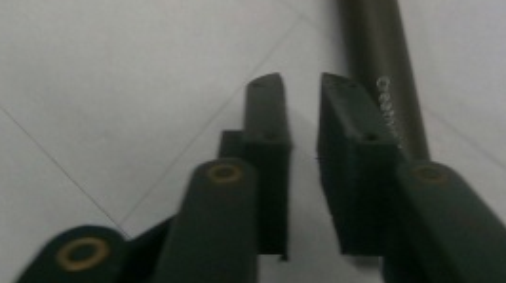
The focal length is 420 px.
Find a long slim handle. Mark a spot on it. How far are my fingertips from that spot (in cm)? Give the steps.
Where the fingertips would meet: at (296, 112), depth ≈ 11.2 cm
Long slim handle: at (377, 54), depth ≈ 12.8 cm
Forward = object depth - fingertip depth = 12.8 - 11.2 = 1.6 cm
Right of the fingertips ≈ 2.6 cm
Down from the fingertips ≈ -1.7 cm
Total distance = sqrt(forward^2 + right^2 + down^2) = sqrt(1.6^2 + 2.6^2 + (-1.7)^2) = 3.5 cm
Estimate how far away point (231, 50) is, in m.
0.14
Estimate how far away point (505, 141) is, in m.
0.13
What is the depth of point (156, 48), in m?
0.15
